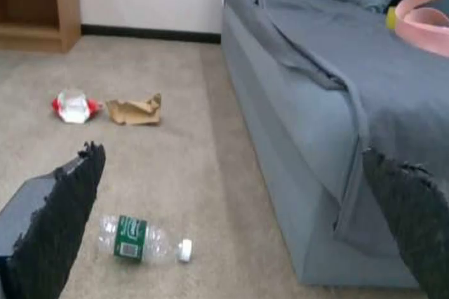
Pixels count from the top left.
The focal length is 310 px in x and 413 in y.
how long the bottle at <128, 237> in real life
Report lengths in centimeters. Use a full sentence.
The true length of the bottle at <128, 237>, not its pixel size, is 17.3 cm.
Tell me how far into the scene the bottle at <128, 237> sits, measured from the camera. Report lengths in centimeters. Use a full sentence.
The distance between the lens and the bottle at <128, 237> is 56.7 cm.
